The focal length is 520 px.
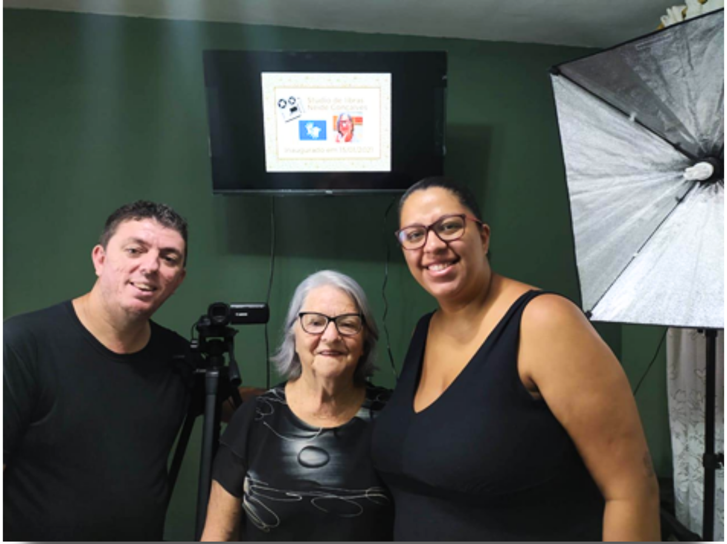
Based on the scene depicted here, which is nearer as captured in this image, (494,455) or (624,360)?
(494,455)

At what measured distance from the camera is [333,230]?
85.8 inches

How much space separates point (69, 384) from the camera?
1273 millimetres

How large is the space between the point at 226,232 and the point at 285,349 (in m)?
0.89

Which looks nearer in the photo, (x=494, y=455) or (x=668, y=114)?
(x=494, y=455)

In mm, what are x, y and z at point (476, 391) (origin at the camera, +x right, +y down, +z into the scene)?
(228, 242, 1053)

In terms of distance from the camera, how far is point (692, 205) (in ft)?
4.25

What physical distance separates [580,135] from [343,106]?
0.81 metres

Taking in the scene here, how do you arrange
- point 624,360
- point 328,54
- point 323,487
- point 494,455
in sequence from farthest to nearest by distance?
1. point 624,360
2. point 328,54
3. point 323,487
4. point 494,455

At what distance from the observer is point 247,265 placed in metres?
2.14

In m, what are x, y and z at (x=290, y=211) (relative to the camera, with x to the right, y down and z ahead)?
(-0.30, -0.25, 2.17)

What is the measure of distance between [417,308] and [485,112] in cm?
89

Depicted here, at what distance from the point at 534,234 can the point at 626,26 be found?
89 cm

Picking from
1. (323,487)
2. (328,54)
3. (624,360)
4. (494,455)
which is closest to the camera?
(494,455)

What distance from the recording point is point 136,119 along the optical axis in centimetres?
206

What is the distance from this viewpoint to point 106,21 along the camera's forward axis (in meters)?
2.02

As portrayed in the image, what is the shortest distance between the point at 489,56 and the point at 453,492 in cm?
182

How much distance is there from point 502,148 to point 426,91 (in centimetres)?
54

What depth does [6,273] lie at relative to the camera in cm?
198

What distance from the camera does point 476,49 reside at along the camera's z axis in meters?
2.21

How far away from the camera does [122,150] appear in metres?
2.05

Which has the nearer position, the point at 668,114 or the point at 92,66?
the point at 668,114

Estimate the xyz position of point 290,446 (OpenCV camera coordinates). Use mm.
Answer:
(-175, 418, 1250)
